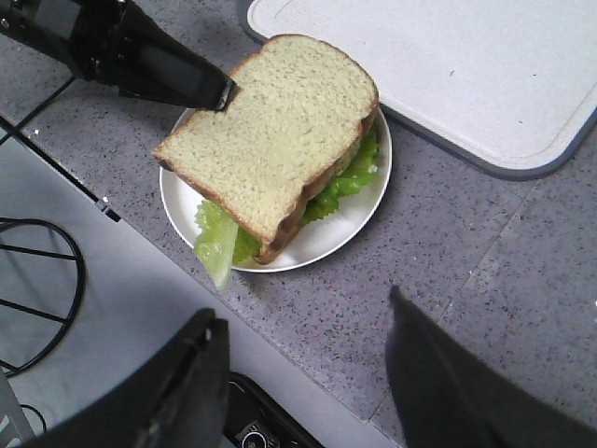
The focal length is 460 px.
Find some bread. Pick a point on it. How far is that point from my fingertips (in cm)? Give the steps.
Where the fingertips would meet: at (307, 339), depth ~ 11.7 cm
Bread: at (262, 156), depth ~ 30.1 cm
Forward = object depth - fingertip depth = 30.1 - 11.7 = 18.4 cm
Right of the fingertips ~ -2.5 cm
Down from the fingertips ~ -6.9 cm
Straight-line distance = sqrt(forward**2 + right**2 + down**2) = sqrt(18.4**2 + (-2.5)**2 + (-6.9)**2) = 19.8 cm
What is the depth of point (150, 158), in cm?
40.1
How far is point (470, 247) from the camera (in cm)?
32.3
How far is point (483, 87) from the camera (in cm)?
36.0
